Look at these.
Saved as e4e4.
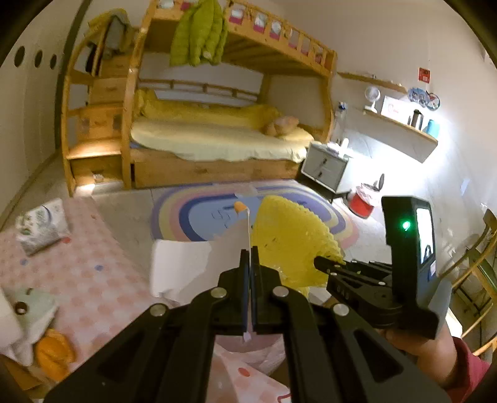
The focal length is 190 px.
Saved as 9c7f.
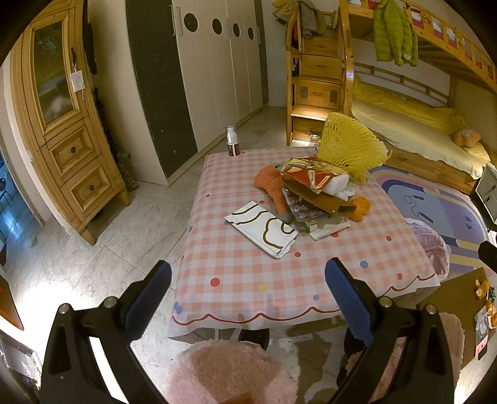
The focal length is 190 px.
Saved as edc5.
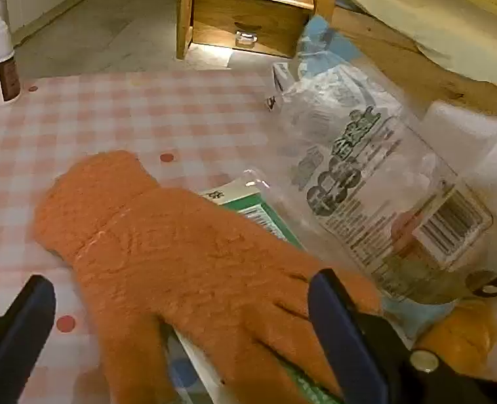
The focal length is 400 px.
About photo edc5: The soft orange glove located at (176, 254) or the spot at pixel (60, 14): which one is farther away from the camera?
The spot at pixel (60, 14)
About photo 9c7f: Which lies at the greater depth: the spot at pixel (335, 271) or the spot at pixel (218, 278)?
The spot at pixel (218, 278)
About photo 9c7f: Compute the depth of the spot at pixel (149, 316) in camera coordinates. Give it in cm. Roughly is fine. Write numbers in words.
Seven centimetres
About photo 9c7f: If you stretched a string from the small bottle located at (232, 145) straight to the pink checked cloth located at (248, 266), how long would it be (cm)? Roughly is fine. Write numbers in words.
Thirty-five centimetres
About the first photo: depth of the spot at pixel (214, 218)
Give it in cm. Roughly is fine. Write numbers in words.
One hundred five centimetres
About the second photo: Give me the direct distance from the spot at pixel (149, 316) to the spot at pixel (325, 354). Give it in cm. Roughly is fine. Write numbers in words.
Sixty-five centimetres
